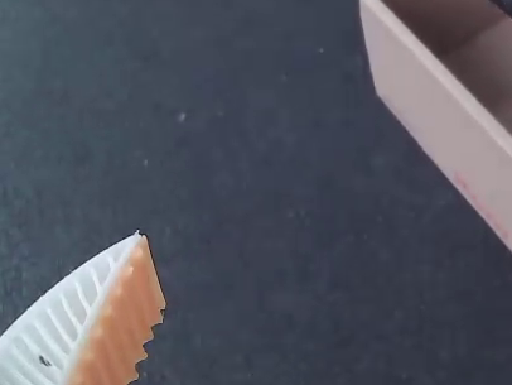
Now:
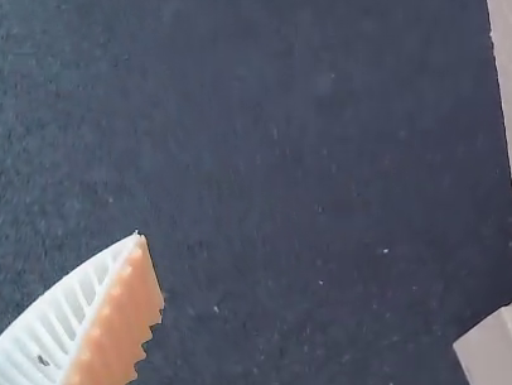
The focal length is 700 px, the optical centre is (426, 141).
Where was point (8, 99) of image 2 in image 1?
[61, 48]
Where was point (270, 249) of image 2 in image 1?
[248, 69]
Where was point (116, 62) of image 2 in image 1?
[132, 4]
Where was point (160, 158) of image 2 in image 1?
[171, 43]
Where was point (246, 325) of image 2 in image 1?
[240, 116]
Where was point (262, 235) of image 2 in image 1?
[242, 63]
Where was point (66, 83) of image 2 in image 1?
[100, 26]
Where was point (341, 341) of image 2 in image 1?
[302, 108]
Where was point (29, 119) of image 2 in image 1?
[79, 53]
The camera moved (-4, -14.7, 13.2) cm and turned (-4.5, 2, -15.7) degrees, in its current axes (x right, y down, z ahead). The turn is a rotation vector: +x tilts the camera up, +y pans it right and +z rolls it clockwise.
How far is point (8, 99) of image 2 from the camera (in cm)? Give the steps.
In image 1: (61, 48)
Lens distortion: too large to triangulate
Estimated depth ≈ 27.7 cm
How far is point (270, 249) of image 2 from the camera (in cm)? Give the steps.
In image 1: (248, 69)
Lens distortion: too large to triangulate
Estimated depth ≈ 27.0 cm
